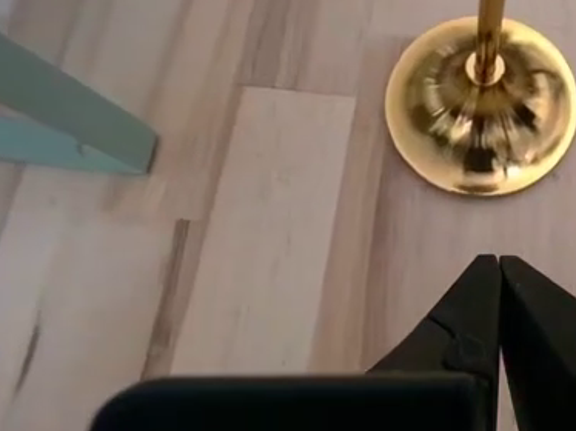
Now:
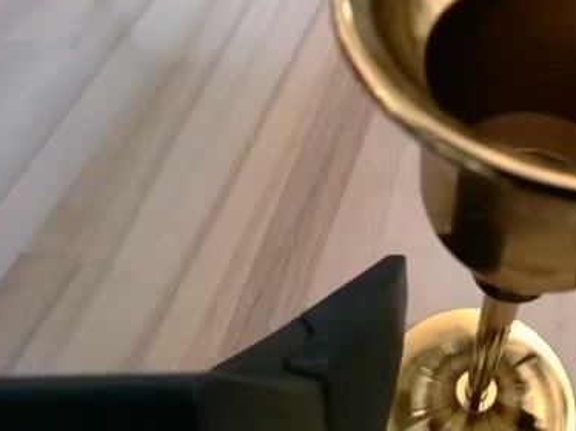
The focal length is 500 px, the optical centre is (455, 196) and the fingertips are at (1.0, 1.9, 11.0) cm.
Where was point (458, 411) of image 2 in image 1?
[471, 88]
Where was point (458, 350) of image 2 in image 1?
[457, 48]
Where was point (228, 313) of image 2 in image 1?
[241, 34]
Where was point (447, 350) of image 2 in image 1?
[445, 52]
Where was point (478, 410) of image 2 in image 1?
[487, 82]
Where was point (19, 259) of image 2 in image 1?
out of view
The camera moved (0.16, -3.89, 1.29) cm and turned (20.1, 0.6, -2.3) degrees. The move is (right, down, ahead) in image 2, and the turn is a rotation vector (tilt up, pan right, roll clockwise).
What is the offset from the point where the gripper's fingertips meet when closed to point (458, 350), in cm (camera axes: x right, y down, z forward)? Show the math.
Match in image 1: (457, 48)
Lens distortion: small
With the camera's turn undone = (457, 48) rotated by (-20.1, -0.6, 2.3) degrees = (454, 228)
Parallax in y = 228 − 350 = -122 px
Pixels from centre = 228 − 196 = 32 px
Depth = (focal length × move down − pixels from centre × move ahead) ÷ parallax = (500 × (-3.89) − 32 × 1.29) ÷ (-122) = (-1945 − 41.28) ÷ (-122) = -1986.28 ÷ (-122) = 16.3 cm
Right of the camera = (x − centre x) × depth ÷ focal length = (458 − 455) × 16.3 ÷ 500 = 0.1 cm
Down from the camera = (y − centre y) × depth ÷ focal length = (350 − 196) × 16.3 ÷ 500 = 5.0 cm
Offset = (right, down, depth) − fingertips = (0.1, 5.0, 16.3) − (1.0, 1.9, 11.0) = (-0.9, 3.1, 5.3) cm
If I closed now, would that point be between the fingertips? no
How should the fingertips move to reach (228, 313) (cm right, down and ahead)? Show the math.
Match in image 1: (241, 34)
Lens distortion: small
With the camera's turn undone = (241, 34) rotated by (-20.1, -0.6, 2.3) degrees = (249, 206)
Parallax in y = 206 − 313 = -107 px
Pixels from centre = 206 − 196 = 10 px
Depth = (focal length × move down − pixels from centre × move ahead) ÷ parallax = (500 × (-3.89) − 10 × 1.29) ÷ (-107) = (-1945 − 12.9) ÷ (-107) = -1957.9 ÷ (-107) = 18.3 cm
Right of the camera = (x − centre x) × depth ÷ focal length = (228 − 455) × 18.3 ÷ 500 = -8.3 cm
Down from the camera = (y − centre y) × depth ÷ focal length = (313 − 196) × 18.3 ÷ 500 = 4.3 cm
Offset = (right, down, depth) − fingertips = (-8.3, 4.3, 18.3) − (1.0, 1.9, 11.0) = (-9.3, 2.4, 7.3) cm
If I closed now, would that point be between the fingertips? no
